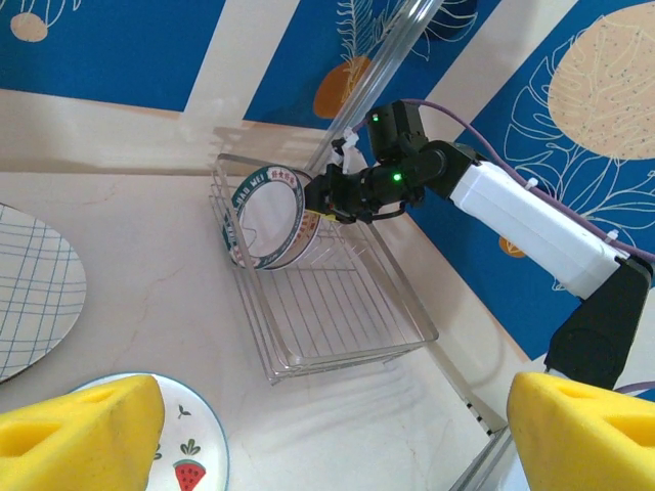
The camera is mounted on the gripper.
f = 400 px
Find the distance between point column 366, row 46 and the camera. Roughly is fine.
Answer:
About 32 inches
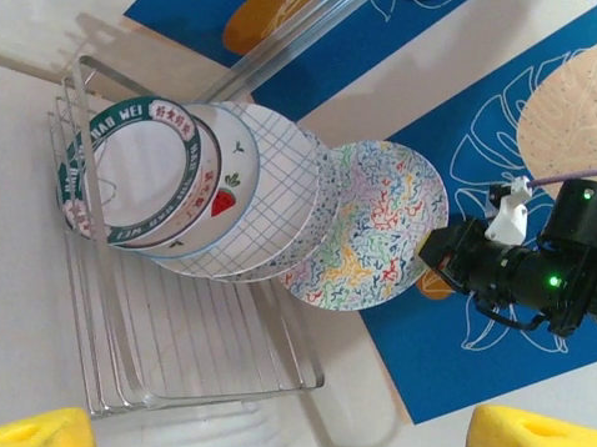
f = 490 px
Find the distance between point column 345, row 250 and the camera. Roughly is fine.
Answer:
About 24 inches
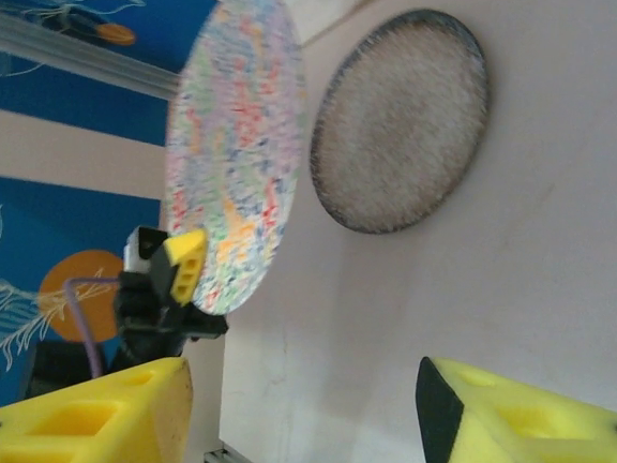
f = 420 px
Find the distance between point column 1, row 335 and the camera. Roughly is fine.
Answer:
About 25 inches
